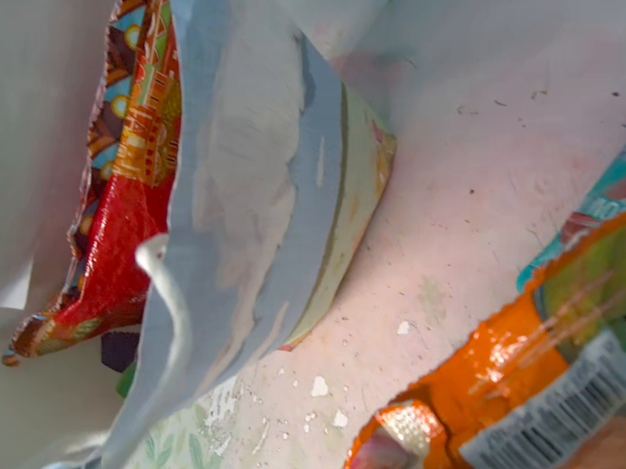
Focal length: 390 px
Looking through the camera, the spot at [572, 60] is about 25.0 centimeters away.
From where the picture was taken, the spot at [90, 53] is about 18.7 centimeters away.
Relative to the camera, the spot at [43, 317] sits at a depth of 20.6 centimeters.
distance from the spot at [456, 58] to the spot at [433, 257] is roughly 14.6 centimeters
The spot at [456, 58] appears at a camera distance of 31.5 centimeters.
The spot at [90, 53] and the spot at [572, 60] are 26.7 centimeters apart.
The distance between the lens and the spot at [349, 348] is 32.2 centimeters.
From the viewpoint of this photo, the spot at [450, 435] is 7.6 centimeters away.
